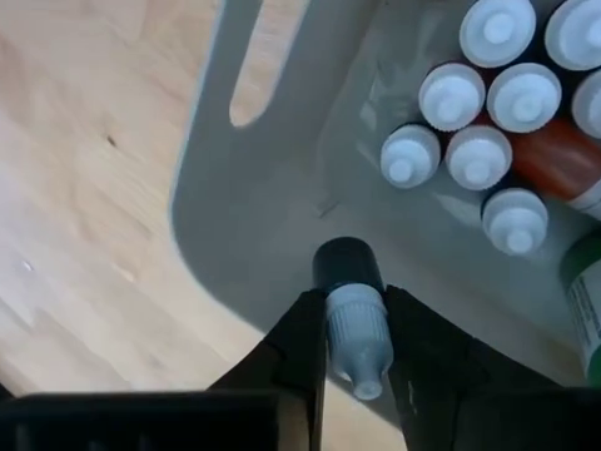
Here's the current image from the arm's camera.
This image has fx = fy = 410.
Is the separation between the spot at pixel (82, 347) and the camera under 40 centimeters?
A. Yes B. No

A.

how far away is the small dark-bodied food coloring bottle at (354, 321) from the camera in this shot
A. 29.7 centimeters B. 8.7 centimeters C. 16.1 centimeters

B.

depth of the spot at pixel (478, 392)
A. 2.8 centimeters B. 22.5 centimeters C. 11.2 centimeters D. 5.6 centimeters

D.

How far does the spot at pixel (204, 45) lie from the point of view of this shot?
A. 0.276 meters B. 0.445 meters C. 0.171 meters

C.

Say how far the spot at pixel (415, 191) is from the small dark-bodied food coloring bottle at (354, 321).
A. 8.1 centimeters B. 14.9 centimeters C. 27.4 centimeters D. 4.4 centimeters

A.

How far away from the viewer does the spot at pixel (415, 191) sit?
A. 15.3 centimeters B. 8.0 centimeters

A.

